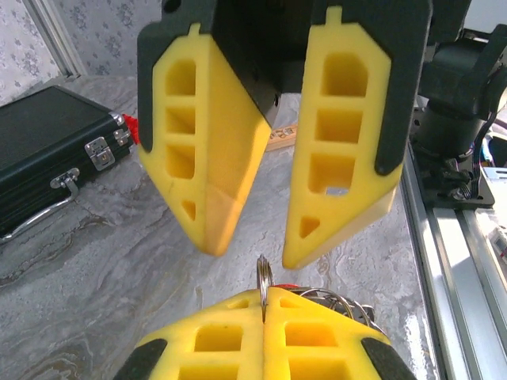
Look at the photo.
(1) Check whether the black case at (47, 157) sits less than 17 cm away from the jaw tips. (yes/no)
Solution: no
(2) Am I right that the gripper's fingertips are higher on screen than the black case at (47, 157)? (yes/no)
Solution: no
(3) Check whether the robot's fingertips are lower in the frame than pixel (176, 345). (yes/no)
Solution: no
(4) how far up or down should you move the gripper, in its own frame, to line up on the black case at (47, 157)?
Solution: down: 4.7 cm
